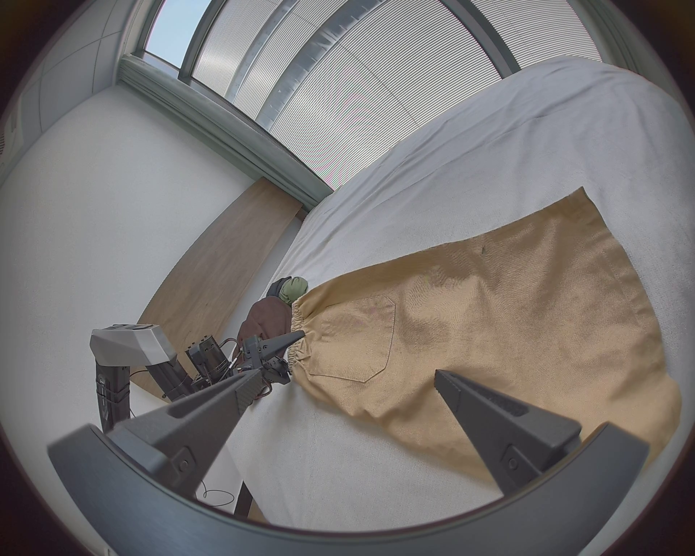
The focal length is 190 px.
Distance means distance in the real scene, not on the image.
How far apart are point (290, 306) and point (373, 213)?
368mm

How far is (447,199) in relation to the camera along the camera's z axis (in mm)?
307

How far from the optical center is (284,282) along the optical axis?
621mm

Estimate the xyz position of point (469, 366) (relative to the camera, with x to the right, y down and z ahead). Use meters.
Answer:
(0.103, 0.073, 0.131)

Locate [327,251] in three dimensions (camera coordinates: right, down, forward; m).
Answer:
(-0.062, -0.089, 0.607)

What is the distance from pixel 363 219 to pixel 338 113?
913 millimetres

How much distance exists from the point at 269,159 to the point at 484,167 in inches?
50.68

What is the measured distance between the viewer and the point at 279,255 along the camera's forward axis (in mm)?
1184

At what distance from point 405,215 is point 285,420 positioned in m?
0.481

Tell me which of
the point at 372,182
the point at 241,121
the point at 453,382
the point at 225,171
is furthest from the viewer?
the point at 225,171

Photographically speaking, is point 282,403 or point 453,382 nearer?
point 453,382

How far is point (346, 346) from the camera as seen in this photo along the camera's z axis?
0.850 ft

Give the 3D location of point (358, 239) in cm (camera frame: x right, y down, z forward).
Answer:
(3.1, -10.1, 48.9)

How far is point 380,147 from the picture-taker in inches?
40.74

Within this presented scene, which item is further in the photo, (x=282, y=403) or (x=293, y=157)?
(x=293, y=157)

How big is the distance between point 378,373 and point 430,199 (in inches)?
13.23

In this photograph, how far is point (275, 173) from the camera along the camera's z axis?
1.191 meters

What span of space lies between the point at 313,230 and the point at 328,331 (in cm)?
71.8

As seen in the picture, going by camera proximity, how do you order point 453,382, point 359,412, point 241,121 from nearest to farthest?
point 453,382 → point 359,412 → point 241,121

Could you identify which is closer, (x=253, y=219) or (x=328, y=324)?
(x=328, y=324)

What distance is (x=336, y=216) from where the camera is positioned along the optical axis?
785 millimetres

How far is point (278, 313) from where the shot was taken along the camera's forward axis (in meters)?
0.539

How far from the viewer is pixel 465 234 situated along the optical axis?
23.8cm
